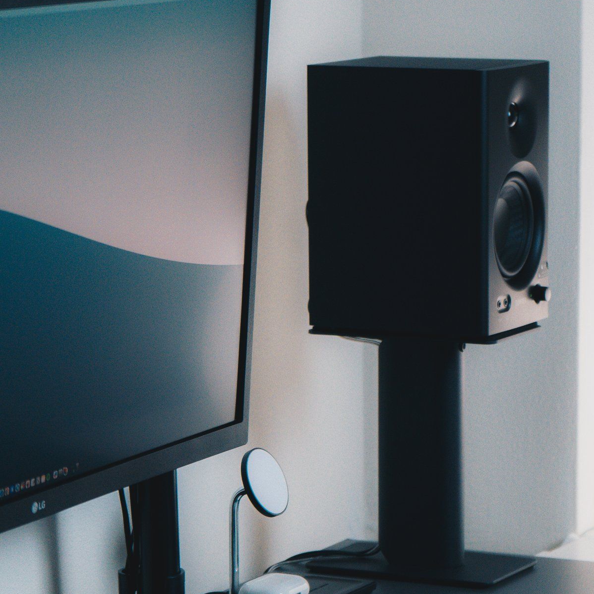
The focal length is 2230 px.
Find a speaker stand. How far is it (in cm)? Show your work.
Pixel: (422, 476)
Edge pixels: (414, 339), (426, 581)
Apparent size = sqrt((426 - 414)**2 + (581 - 339)**2) = 242 px
Real size ~ 21.0 cm
Depth = focal length * real size / apparent size = 2230 * 21.0 / 242 = 193.5 cm
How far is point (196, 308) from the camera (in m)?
1.73
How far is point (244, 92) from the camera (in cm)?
174.8
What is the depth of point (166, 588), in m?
1.75
